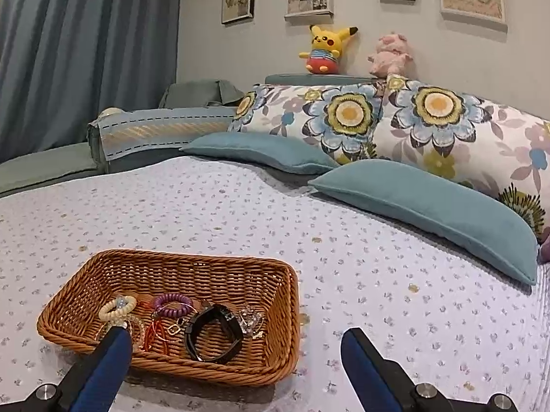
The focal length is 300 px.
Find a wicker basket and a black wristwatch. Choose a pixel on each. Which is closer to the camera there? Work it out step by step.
Wicker basket: at (260, 285), depth: about 39.4 cm
Black wristwatch: at (220, 312), depth: about 31.6 cm
Compare the depths: 31.6 < 39.4
Answer: black wristwatch
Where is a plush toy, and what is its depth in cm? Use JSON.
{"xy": [391, 56], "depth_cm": 84.7}
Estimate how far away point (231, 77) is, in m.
1.705
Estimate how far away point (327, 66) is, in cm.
109.0
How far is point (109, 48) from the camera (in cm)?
175.9
